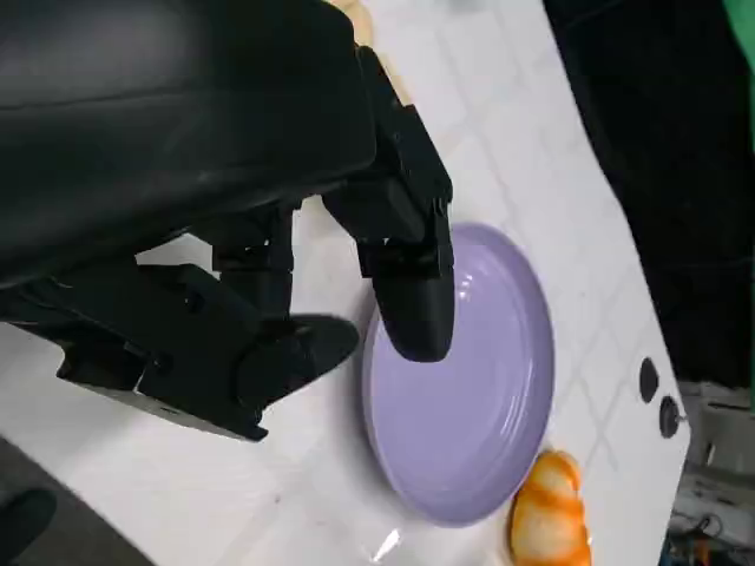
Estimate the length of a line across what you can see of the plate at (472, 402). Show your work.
Real size ≈ 19.8 cm
Opposite edges: (457, 223), (457, 525)
Size in pixels = 525 - 223 = 302 px
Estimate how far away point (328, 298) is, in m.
0.27
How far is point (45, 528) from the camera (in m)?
0.74
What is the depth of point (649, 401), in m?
0.60
